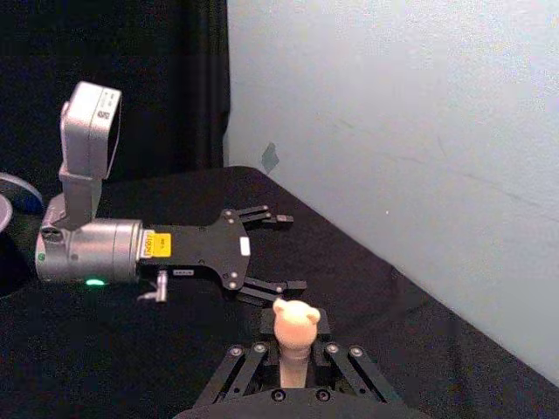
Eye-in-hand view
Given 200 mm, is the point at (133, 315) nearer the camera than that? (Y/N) N
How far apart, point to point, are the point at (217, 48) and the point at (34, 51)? 377 mm
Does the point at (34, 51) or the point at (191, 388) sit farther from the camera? The point at (34, 51)
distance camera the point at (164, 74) 827 mm
